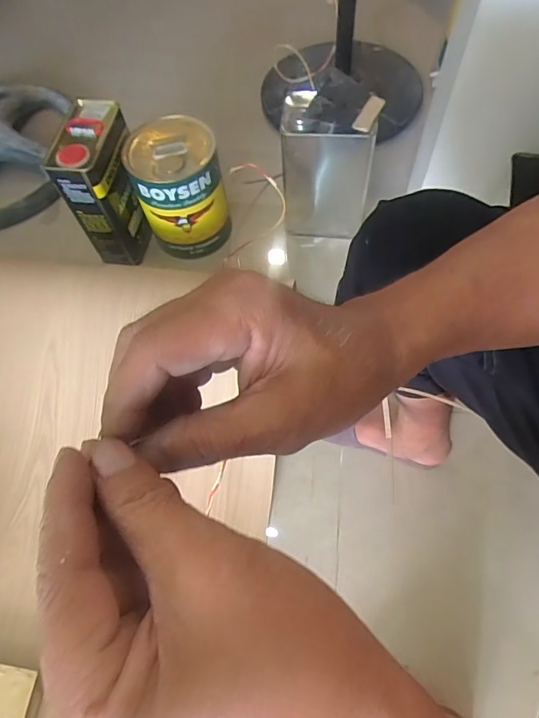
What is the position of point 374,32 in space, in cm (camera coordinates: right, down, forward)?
(27.9, -86.8, 120.6)

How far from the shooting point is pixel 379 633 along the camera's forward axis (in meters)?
0.634

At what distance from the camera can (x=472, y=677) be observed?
2.003 feet

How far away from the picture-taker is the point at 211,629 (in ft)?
0.397

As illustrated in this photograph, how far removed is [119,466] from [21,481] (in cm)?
73.9

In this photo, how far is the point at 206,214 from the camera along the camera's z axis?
85.7cm

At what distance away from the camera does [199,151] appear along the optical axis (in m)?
0.803

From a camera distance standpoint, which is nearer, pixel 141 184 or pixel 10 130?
pixel 141 184

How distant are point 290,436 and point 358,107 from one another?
2.353ft

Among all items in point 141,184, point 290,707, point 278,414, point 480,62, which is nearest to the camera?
point 290,707

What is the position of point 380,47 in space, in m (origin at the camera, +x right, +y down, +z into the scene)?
(0.302, -0.847, 1.231)

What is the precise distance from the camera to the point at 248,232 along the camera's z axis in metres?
1.054

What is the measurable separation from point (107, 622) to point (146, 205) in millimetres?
829

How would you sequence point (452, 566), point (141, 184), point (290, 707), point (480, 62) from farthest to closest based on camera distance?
1. point (141, 184)
2. point (452, 566)
3. point (480, 62)
4. point (290, 707)

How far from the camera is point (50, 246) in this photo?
105.4 cm

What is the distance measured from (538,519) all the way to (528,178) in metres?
0.523

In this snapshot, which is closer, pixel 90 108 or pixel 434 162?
pixel 434 162

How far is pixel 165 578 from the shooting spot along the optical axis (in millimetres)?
132

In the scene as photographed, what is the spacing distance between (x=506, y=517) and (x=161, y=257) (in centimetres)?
82.5

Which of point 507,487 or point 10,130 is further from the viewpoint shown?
point 10,130

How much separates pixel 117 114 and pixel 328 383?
31.91 inches

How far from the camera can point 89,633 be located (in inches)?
4.69

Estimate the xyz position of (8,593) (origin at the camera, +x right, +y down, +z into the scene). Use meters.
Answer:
(-0.395, 0.356, 0.688)
